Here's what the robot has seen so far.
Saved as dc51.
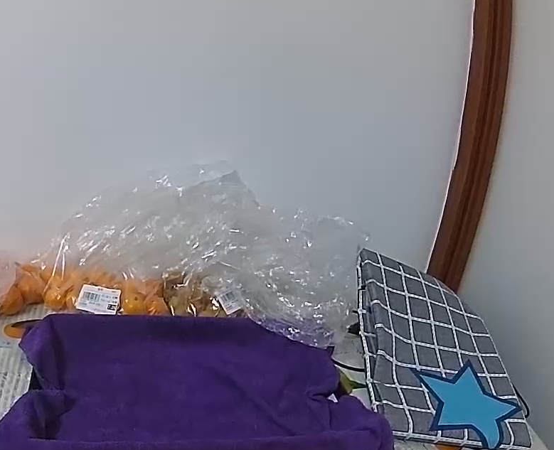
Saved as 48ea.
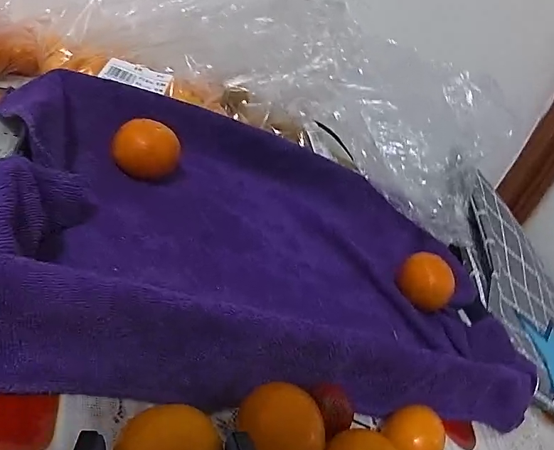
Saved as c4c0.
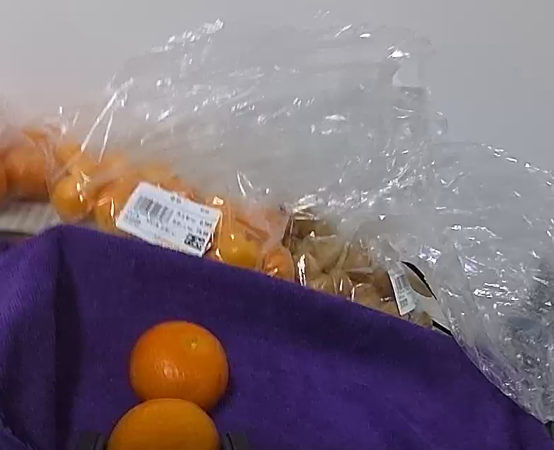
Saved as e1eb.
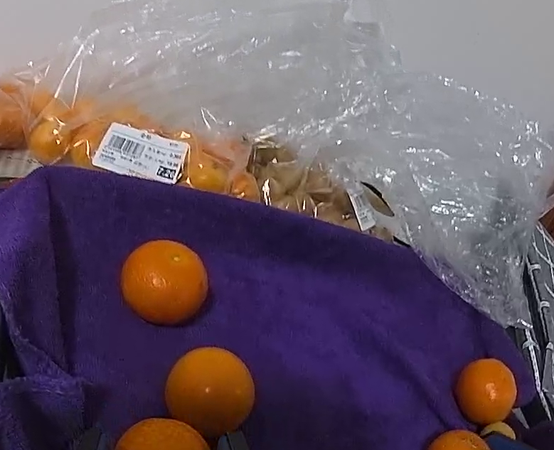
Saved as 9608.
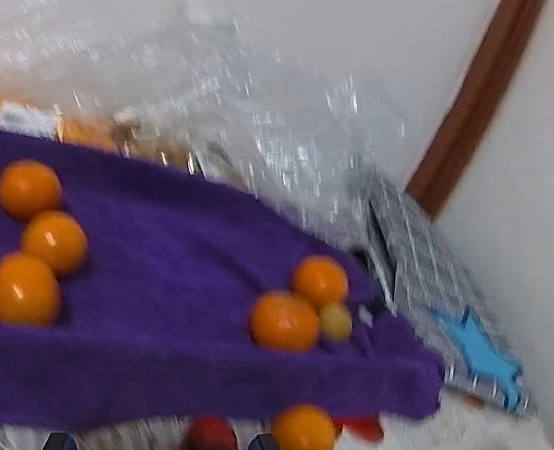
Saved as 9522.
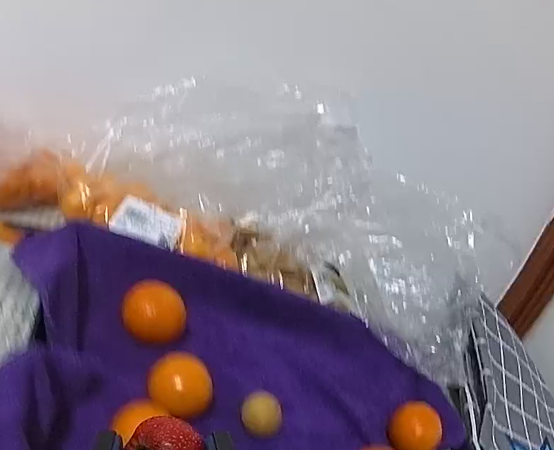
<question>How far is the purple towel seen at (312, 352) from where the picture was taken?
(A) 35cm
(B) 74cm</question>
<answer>A</answer>
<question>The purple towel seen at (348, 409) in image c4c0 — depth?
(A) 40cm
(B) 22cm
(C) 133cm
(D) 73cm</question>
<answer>B</answer>
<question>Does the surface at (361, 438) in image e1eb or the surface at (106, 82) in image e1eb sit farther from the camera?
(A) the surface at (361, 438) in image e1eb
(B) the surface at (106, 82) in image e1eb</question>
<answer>B</answer>
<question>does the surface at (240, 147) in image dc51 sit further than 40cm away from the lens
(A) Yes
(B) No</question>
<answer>A</answer>
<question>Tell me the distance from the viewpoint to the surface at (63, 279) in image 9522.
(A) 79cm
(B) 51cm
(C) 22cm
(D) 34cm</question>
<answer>C</answer>
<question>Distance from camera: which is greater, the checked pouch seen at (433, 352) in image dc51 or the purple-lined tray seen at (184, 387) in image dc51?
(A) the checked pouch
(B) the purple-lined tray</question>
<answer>A</answer>
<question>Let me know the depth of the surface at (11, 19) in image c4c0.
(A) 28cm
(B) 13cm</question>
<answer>A</answer>
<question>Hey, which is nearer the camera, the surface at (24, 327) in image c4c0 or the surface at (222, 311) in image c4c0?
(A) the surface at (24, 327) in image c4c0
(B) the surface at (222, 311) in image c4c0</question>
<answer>A</answer>
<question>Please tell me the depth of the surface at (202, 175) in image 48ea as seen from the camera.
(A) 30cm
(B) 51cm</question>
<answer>A</answer>
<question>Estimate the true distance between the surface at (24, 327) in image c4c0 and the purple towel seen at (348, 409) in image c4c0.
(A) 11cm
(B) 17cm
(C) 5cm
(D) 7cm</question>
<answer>B</answer>
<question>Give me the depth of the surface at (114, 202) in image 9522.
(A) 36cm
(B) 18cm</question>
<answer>A</answer>
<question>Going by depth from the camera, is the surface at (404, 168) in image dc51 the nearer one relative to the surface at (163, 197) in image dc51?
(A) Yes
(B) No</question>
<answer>B</answer>
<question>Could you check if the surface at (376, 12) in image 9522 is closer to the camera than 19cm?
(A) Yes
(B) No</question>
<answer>B</answer>
